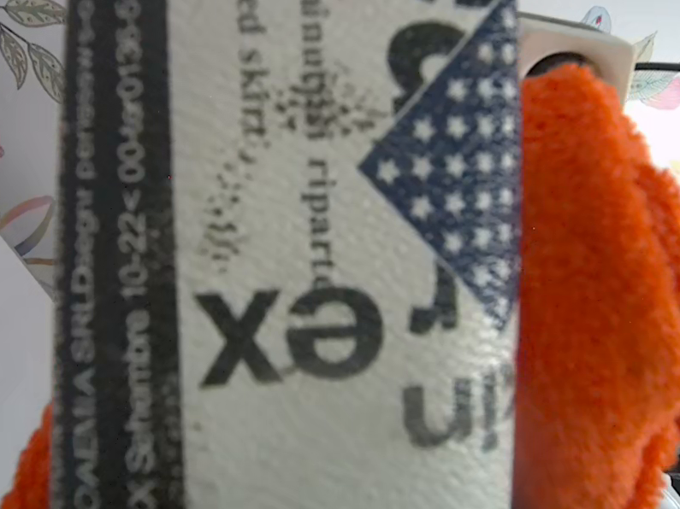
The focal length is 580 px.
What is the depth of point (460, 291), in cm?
6.5
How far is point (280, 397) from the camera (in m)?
0.061
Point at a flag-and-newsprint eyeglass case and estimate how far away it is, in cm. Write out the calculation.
Pixel: (278, 226)
Opposite edges: (59, 230), (516, 241)
Span in pixels = √((516 - 59)² + (241 - 230)²) = 457 px
True span ≈ 5.2 cm
Depth = focal length × true span / span in pixels = 580 × 5.2 / 457 = 6.6 cm
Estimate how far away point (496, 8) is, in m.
0.068
